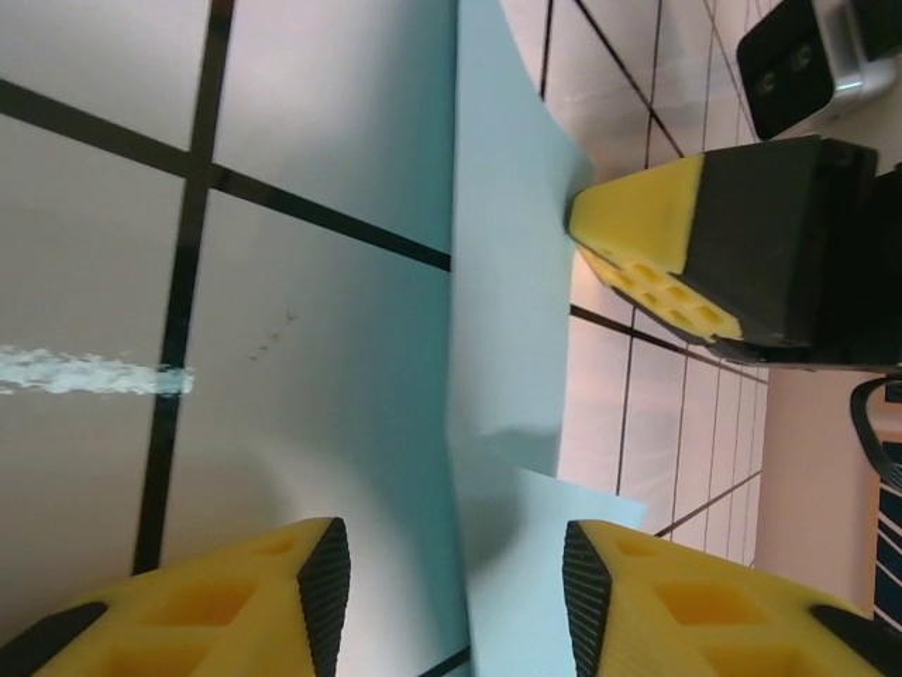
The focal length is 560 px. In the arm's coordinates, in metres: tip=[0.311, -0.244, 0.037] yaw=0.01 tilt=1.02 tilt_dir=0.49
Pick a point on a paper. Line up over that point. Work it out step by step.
Paper: pixel (522, 169)
Spot straight below the gripper: (342, 512)
Error right in the image ≈ 0.068 m
Error up in the image ≈ 0.079 m
Image right, in the arm's axes = (cos(yaw), sin(yaw)) = (cos(0.01), sin(0.01)) = (1.000, 0.010)
Image up, in the arm's axes = (-sin(yaw), cos(yaw)) = (-0.010, 1.000)
Move = error right * image right + error up * image up = 0.068 * (1.000, 0.010) + 0.079 * (-0.010, 1.000) = (0.067, 0.080) m
Target = tip + move = (0.311, -0.244) + (0.067, 0.080) = (0.378, -0.164) m
Distance to move = sqrt(0.067^2 + 0.080^2) = 0.104 m
Lined up before moving (within 0.02 m)? 0.104 >= 0.02, so no
